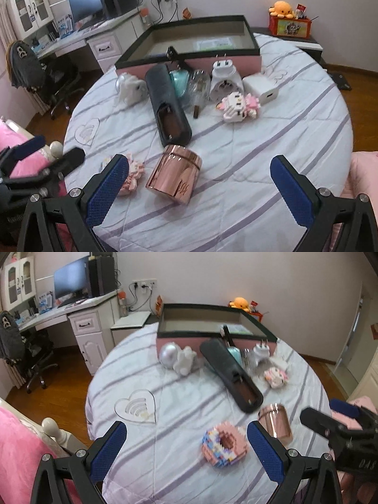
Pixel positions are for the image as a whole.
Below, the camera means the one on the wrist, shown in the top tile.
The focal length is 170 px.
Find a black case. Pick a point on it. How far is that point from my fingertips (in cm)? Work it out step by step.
Where the fingertips would meet: at (199, 155), depth ≈ 12.9 cm
Black case: at (170, 104), depth ≈ 23.5 cm
Ahead = object depth − fingertip depth = 23.5 − 12.9 = 10.6 cm
Right of the fingertips ≈ -4.0 cm
Down from the fingertips ≈ -4.2 cm
Straight-line distance = √(ahead² + right² + down²) = √(10.6² + (-4.0)² + (-4.2)²) = 12.1 cm
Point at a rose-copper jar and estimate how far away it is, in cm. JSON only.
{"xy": [173, 174], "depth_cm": 15.3}
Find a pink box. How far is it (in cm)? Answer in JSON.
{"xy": [251, 64], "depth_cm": 27.8}
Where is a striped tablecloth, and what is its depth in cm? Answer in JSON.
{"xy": [270, 140], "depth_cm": 19.9}
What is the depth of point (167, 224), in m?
0.14
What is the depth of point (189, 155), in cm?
16.7
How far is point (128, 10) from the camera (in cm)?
117.1
